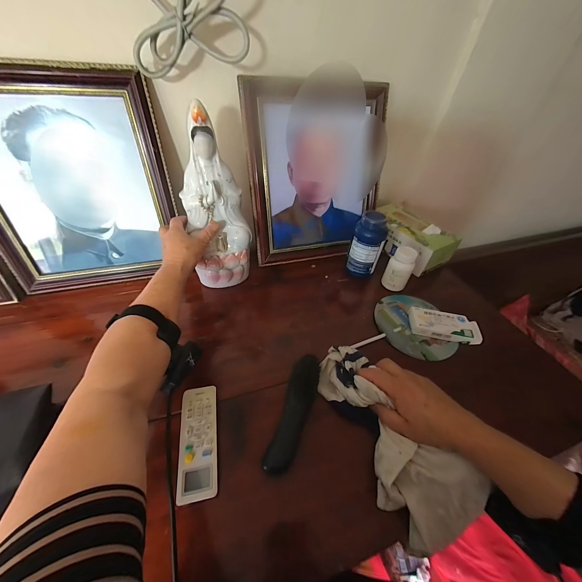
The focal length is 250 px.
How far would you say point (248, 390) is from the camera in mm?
392

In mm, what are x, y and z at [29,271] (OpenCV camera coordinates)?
(-522, -38, 492)

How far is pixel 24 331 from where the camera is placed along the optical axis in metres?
0.486

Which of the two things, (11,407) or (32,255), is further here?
(32,255)

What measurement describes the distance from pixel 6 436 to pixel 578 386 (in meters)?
0.833

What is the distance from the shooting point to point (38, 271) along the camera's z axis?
0.498m

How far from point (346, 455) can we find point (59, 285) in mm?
648

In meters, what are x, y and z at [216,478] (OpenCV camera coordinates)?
(-0.093, 0.233, 0.306)

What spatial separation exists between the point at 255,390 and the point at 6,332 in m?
0.492

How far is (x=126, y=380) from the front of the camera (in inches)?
9.79

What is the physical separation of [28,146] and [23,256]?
0.204 metres

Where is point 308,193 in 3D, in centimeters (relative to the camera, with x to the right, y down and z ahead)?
(4.2, -22.9, 58.0)

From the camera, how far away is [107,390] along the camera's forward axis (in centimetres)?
23.3

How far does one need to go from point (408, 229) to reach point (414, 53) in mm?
431

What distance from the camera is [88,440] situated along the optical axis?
19.8 centimetres

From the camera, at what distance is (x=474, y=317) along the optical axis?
627 mm

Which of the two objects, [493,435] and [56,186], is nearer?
[493,435]

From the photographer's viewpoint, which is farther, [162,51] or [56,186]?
[56,186]

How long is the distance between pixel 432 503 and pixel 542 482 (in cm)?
11.3

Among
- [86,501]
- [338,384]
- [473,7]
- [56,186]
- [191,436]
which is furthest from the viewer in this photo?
[473,7]

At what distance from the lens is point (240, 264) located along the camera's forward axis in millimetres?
530

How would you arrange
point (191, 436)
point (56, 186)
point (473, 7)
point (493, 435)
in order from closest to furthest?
1. point (493, 435)
2. point (191, 436)
3. point (56, 186)
4. point (473, 7)

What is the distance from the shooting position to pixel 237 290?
0.587 metres
